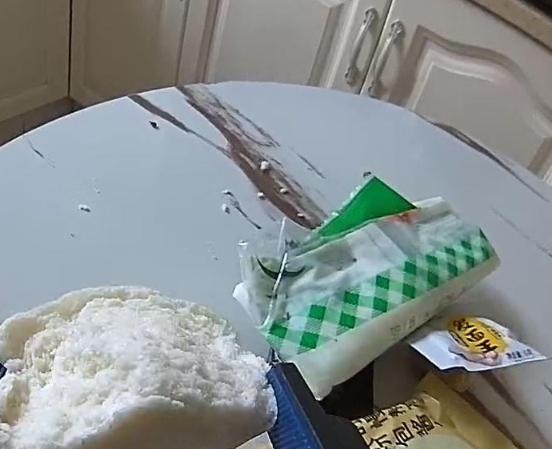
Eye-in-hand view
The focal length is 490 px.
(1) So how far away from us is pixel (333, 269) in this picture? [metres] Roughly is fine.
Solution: 0.18
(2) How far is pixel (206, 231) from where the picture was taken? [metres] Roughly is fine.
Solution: 0.21
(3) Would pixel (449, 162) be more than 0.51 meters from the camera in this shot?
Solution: nope
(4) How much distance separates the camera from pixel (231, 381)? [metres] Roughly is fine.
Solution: 0.09
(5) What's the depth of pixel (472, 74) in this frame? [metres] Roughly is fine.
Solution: 0.65
